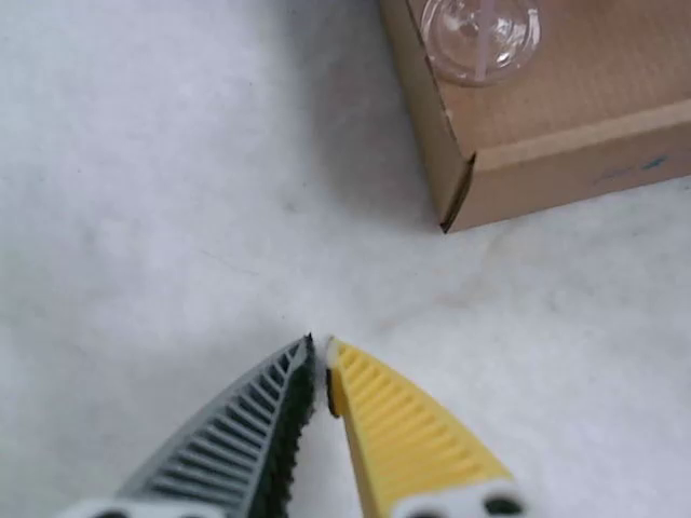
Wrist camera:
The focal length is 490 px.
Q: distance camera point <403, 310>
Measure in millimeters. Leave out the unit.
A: 159
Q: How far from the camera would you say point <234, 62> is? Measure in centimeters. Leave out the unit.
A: 18.2
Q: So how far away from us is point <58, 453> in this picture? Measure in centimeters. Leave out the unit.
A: 15.7
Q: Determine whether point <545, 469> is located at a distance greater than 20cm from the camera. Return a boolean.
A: False
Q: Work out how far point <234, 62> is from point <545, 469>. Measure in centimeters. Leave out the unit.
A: 17.3
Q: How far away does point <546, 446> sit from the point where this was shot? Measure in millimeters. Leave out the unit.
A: 147
